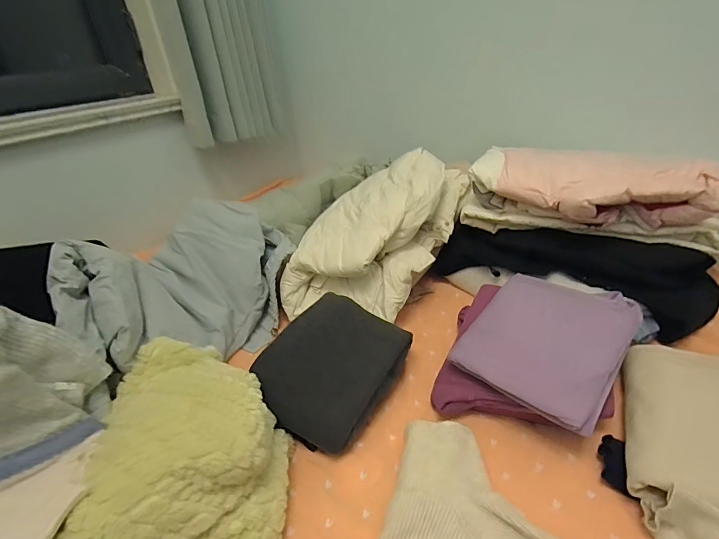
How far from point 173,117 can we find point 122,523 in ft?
3.497

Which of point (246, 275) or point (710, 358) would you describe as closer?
point (710, 358)

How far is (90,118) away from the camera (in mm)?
1033

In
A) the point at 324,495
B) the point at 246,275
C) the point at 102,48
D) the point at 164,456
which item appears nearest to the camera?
the point at 164,456

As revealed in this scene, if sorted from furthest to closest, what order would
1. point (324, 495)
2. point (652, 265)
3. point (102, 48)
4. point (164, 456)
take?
point (102, 48) → point (652, 265) → point (324, 495) → point (164, 456)

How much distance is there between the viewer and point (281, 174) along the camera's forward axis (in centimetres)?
138.7

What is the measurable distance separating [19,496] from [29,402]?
113 millimetres

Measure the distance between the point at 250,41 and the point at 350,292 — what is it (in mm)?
815

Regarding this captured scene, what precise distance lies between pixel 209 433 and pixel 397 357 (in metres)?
0.309

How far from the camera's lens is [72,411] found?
23.75 inches

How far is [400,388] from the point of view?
724mm

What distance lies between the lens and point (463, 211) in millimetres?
844

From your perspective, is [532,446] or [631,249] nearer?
[532,446]

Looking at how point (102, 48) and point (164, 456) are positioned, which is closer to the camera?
point (164, 456)

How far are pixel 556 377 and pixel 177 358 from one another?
0.601m

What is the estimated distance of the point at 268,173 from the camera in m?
1.344

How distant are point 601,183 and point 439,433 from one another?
0.507 m

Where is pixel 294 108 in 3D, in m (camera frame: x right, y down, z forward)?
(-0.213, -0.533, 1.347)

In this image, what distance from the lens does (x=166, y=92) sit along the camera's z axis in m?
1.177

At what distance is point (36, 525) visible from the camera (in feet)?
1.418

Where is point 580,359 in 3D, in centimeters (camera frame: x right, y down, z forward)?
(33.5, 13.6, 59.0)

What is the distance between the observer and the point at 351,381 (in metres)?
0.655

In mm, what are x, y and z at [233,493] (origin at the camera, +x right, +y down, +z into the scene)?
(-151, 272, 499)
